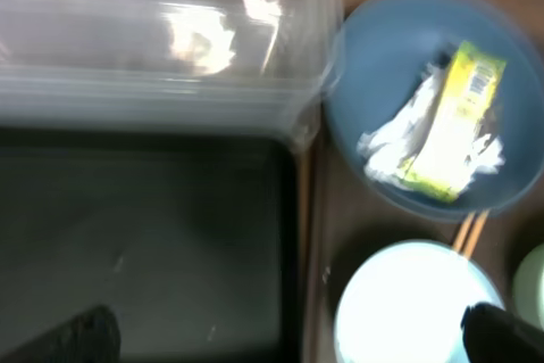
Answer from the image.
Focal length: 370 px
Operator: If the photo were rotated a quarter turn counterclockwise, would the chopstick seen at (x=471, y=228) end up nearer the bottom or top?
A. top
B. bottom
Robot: A
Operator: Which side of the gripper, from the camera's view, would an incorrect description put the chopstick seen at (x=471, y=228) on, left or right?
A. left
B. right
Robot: A
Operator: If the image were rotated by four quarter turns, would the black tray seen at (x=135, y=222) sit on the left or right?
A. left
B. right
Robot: A
